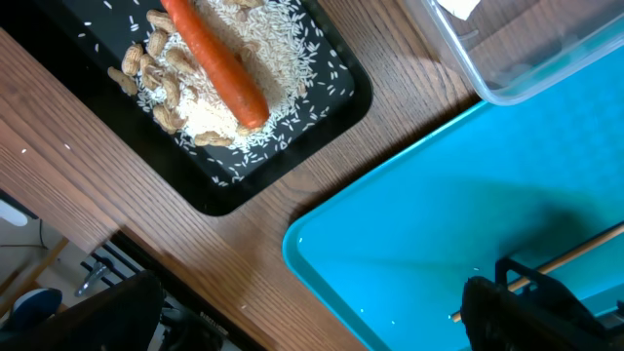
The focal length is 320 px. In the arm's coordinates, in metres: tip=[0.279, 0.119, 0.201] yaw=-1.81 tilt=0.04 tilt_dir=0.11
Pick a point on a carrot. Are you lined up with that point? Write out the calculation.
Carrot: pixel (239, 92)
Where the gripper would land: (315, 119)
Gap right in the picture ≈ -0.059 m
Gap up in the picture ≈ 0.030 m
Picture right, in the arm's axes = (cos(yaw), sin(yaw)) = (cos(-1.81), sin(-1.81)) = (-0.237, -0.972)
Picture up, in the arm's axes = (-sin(yaw), cos(yaw)) = (0.972, -0.237)
Move = gap right × picture right + gap up × picture up = -0.059 × (-0.237, -0.972) + 0.030 × (0.972, -0.237) = (0.043, 0.050) m
Goal = tip + move = (0.279, 0.119) + (0.043, 0.050) = (0.322, 0.169) m
Length of the move = √(0.043² + 0.050²) = 0.066 m
Lined up (within 0.02 m)? 0.066 ≥ 0.02, so no
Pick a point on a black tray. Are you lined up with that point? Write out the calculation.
Black tray: pixel (44, 23)
Where the gripper would land: (315, 119)
Gap right in the picture ≈ -0.215 m
Gap up in the picture ≈ 0.077 m
Picture right, in the arm's axes = (cos(yaw), sin(yaw)) = (cos(-1.81), sin(-1.81)) = (-0.237, -0.972)
Picture up, in the arm's axes = (-sin(yaw), cos(yaw)) = (0.972, -0.237)
Move = gap right × picture right + gap up × picture up = -0.215 × (-0.237, -0.972) + 0.077 × (0.972, -0.237) = (0.126, 0.191) m
Goal = tip + move = (0.279, 0.119) + (0.126, 0.191) = (0.405, 0.310) m
Length of the move = √(0.126² + 0.191²) = 0.229 m
Lined up (within 0.02 m)? 0.229 ≥ 0.02, so no
